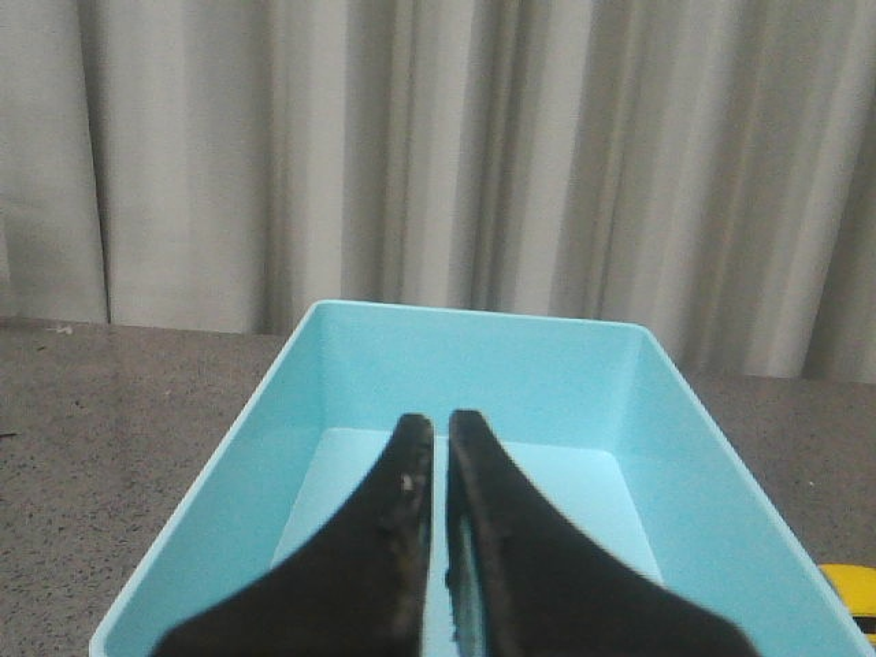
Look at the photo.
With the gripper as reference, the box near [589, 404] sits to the right.
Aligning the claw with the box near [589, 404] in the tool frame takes 116 mm right and 174 mm down.
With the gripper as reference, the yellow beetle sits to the right.
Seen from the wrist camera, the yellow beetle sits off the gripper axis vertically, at 187 mm down.
